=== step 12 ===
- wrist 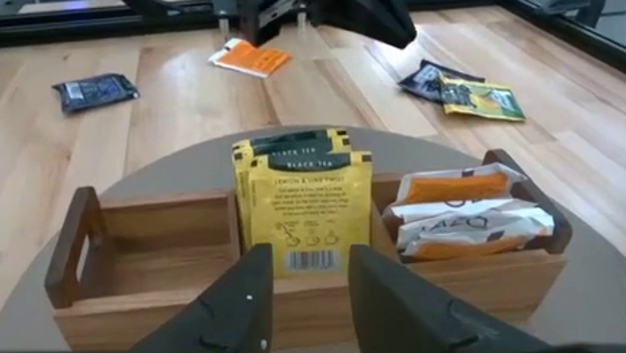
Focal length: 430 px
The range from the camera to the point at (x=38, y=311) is 234mm.
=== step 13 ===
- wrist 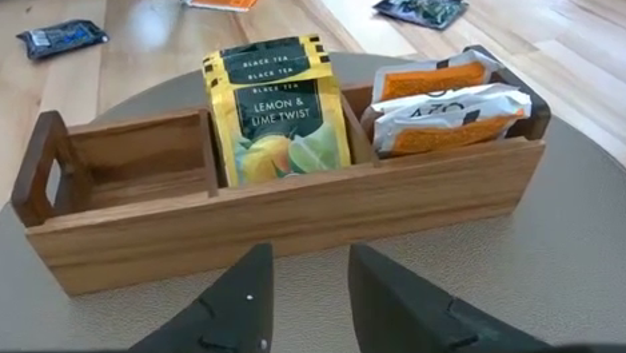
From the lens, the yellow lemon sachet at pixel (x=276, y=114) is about 225mm away.
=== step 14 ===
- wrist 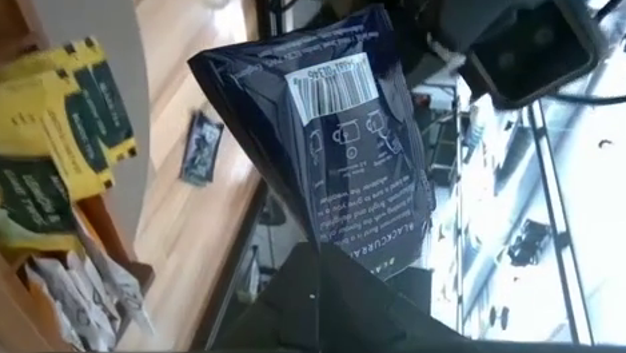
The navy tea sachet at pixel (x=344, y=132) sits 114mm from the camera.
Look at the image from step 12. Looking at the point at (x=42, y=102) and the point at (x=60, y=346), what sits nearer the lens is the point at (x=60, y=346).
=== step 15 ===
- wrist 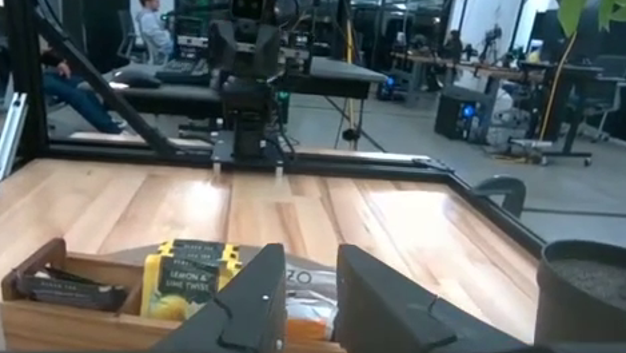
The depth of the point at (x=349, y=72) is 1148mm.
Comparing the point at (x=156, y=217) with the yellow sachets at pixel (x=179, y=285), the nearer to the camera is the yellow sachets at pixel (x=179, y=285).
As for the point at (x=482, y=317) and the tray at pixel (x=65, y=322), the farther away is the point at (x=482, y=317).
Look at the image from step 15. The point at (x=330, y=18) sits 1539mm from the camera.
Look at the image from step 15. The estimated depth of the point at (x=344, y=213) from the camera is 633mm.
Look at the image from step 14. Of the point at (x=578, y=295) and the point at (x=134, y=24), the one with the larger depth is the point at (x=578, y=295).
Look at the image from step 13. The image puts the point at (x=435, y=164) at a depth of 205mm.
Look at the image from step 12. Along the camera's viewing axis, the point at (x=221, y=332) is 61mm out.
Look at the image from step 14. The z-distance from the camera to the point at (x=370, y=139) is 119mm.
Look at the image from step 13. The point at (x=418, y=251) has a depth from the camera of 229mm.
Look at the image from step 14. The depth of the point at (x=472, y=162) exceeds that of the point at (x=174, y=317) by 4129mm.
